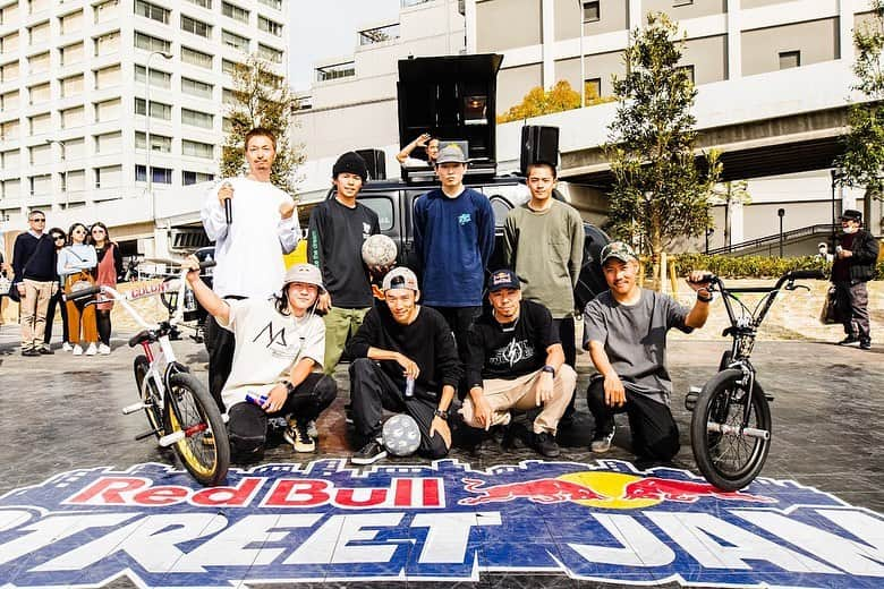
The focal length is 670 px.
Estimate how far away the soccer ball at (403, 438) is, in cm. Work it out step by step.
Edges: (401, 413), (401, 457)
True size ≈ 29.2 cm
Apparent size = 457 - 413 = 44 px
Distance = focal length × true size / apparent size = 670 × 29.2 / 44 = 444.6 cm
